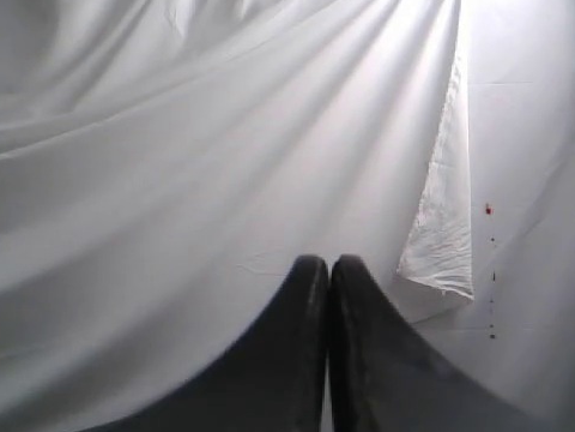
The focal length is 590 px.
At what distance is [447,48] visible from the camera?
124.0 cm

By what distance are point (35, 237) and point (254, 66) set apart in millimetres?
620

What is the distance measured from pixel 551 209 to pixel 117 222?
92.1 centimetres

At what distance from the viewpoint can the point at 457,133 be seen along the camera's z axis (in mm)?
1209

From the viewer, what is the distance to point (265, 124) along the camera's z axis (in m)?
1.29

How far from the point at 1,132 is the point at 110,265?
40.1 centimetres

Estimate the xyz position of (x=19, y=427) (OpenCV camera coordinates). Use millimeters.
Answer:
(-581, 456, 1383)

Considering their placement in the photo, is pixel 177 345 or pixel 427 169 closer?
pixel 427 169

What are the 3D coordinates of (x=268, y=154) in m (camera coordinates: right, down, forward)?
(-0.041, -0.135, 1.284)

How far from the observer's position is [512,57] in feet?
4.01

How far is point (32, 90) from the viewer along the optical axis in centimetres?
140.0

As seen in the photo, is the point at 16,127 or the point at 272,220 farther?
the point at 16,127

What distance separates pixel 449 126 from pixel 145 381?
2.767 feet

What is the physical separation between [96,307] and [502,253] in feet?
2.86

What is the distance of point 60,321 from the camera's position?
4.447ft

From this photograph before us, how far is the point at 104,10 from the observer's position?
1410mm

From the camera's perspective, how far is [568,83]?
1.19 m

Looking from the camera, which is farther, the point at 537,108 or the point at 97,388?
the point at 97,388

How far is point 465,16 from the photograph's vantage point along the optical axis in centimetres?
122.7

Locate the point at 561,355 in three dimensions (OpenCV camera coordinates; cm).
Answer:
(54.0, 27.4, 117.5)

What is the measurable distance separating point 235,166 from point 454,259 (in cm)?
50.2
